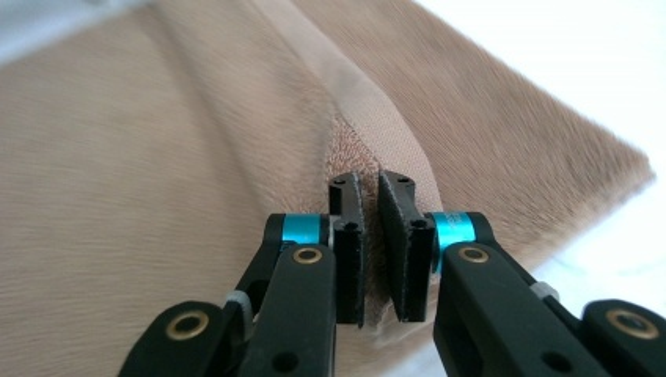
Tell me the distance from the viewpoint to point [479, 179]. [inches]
7 inches

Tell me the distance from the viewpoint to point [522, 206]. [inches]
6 inches

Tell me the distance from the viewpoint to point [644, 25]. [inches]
9 inches

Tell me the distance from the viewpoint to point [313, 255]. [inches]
3 inches

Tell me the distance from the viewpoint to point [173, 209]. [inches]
8 inches

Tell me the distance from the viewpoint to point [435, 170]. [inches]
7 inches

